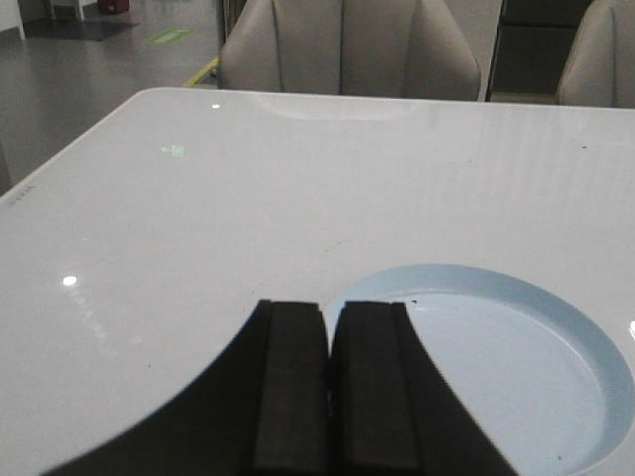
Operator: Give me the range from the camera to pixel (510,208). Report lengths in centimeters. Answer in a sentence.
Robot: Pixel (510,208) is at a depth of 54.9 cm.
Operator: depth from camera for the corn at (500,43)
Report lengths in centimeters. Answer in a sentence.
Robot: No corn in view, so I can't say.
